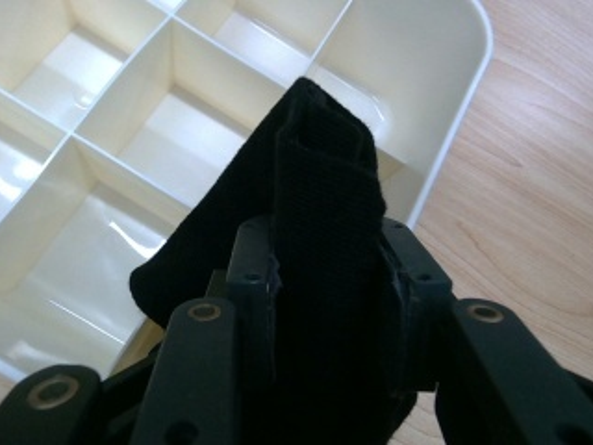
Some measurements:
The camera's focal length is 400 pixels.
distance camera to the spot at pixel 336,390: 8.5 cm
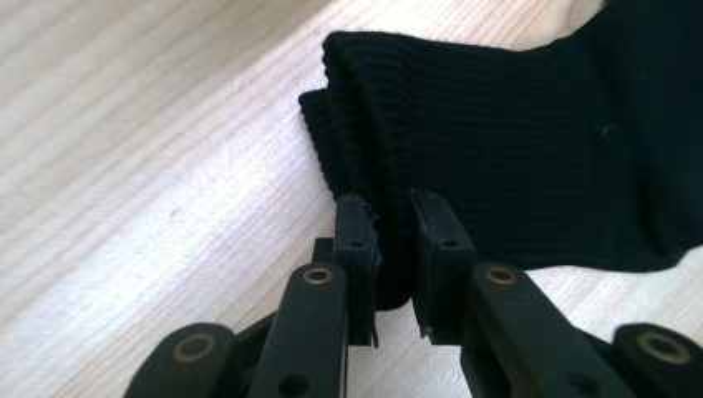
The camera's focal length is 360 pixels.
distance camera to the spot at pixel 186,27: 12.4 cm
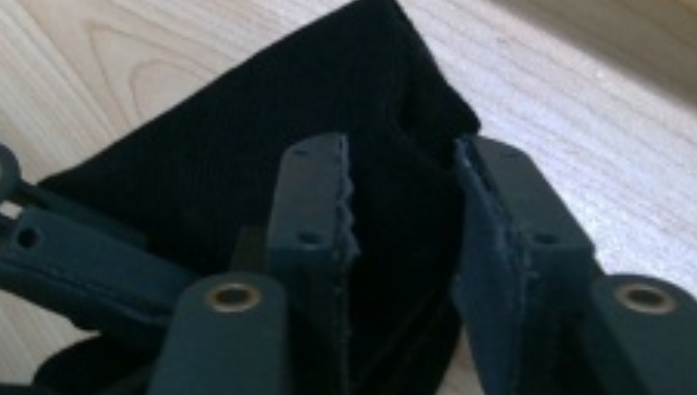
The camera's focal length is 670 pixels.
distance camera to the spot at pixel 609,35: 15.1 cm
